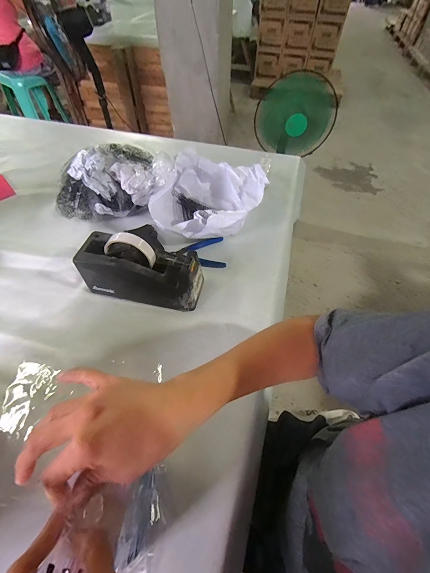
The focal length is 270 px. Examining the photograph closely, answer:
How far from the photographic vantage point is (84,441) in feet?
0.606

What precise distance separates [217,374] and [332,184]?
2.238 meters

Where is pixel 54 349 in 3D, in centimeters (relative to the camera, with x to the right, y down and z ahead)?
(-26.2, 10.3, 44.4)

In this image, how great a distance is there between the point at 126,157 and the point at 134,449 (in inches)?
22.06

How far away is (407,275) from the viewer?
153.2 cm

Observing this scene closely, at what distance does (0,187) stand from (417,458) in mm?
937

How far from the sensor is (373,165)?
222.1 cm

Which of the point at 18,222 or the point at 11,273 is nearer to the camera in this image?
the point at 11,273

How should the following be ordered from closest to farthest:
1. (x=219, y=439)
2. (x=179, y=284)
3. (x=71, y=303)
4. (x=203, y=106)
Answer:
(x=219, y=439) → (x=179, y=284) → (x=71, y=303) → (x=203, y=106)

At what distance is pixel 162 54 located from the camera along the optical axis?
1.183 metres

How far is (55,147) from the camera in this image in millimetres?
817

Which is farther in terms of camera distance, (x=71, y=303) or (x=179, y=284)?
(x=71, y=303)

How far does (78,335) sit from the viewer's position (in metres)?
0.460

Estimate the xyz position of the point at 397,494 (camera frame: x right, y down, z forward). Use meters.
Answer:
(0.128, 0.146, 0.191)

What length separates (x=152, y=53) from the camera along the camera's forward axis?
167.0cm

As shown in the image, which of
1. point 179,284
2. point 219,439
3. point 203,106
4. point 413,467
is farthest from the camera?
point 203,106

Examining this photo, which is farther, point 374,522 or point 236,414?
point 236,414

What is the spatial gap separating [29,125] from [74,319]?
2.626 feet

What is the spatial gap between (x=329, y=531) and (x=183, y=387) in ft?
0.634

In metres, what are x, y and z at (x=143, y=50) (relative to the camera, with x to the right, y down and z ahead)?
(-0.443, -1.459, 1.680)

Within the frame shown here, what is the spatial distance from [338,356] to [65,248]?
543 millimetres

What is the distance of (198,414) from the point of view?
0.217 metres

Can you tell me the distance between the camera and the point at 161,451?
7.95 inches
